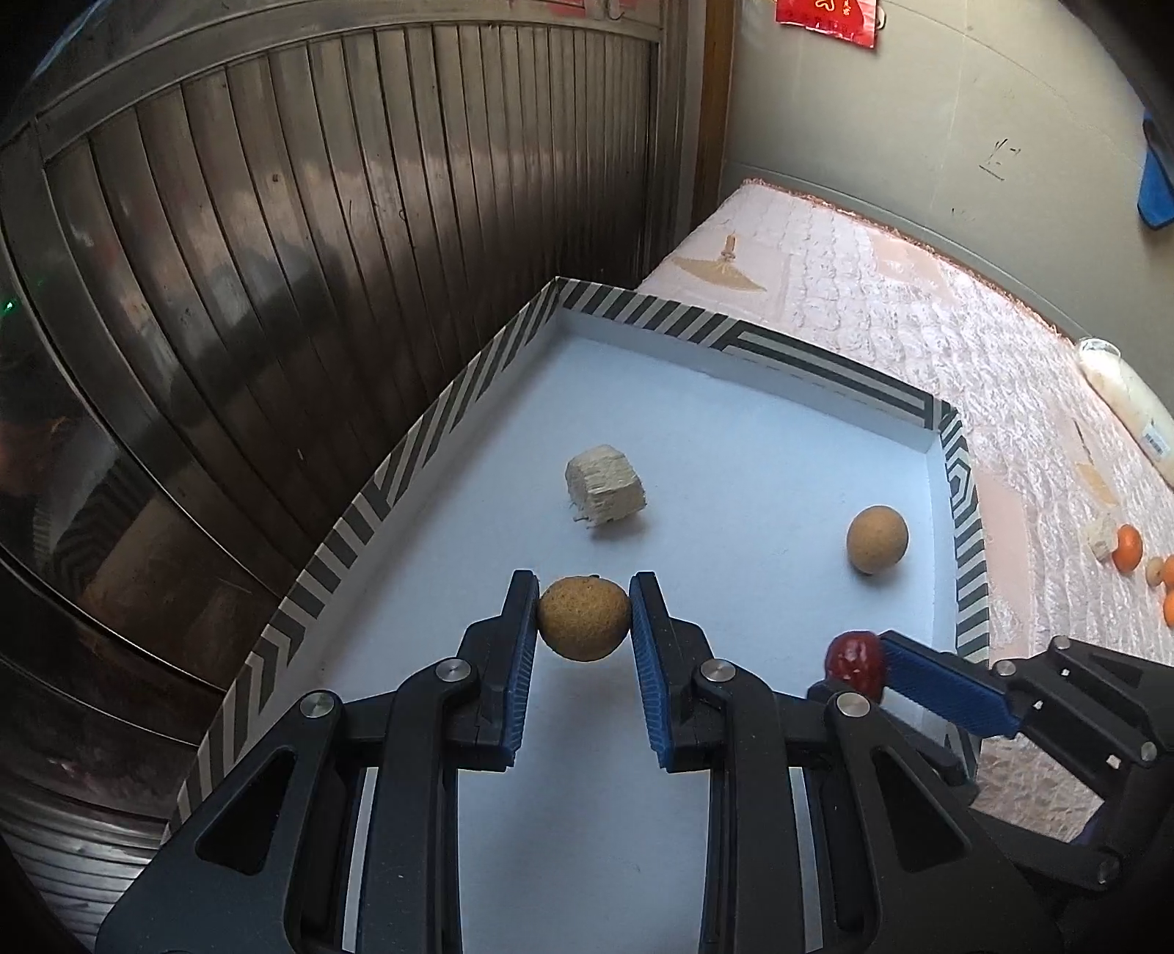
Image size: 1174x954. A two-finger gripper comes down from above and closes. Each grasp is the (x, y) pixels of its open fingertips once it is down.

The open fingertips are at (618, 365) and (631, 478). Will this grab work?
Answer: No

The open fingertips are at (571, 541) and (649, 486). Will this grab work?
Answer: Yes

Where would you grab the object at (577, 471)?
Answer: [[555, 528], [646, 478]]

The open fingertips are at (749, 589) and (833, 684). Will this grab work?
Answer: No

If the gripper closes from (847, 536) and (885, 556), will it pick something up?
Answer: No

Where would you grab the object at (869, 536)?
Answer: [[829, 510], [901, 592]]

